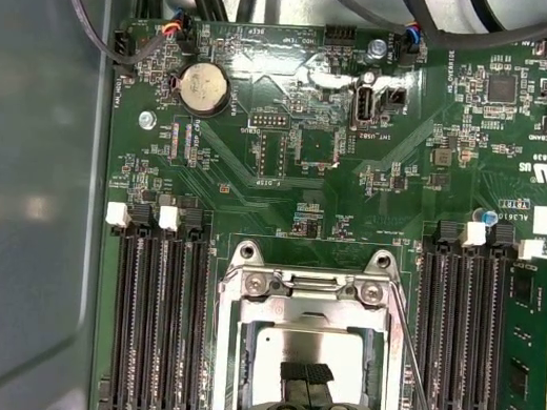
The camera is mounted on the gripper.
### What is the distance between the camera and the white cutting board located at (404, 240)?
I'd need a view that shows the white cutting board, and this one doesn't.

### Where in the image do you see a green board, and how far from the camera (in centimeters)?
(284, 134), 17.4 centimeters

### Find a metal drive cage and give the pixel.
The camera can't see the metal drive cage from here.

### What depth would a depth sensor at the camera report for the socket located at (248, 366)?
17.0 centimeters or so.

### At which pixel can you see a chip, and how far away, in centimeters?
(306, 343), 16.4 centimeters

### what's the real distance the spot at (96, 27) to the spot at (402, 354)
About 18.0 centimeters.

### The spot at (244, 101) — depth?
About 17.5 centimeters.

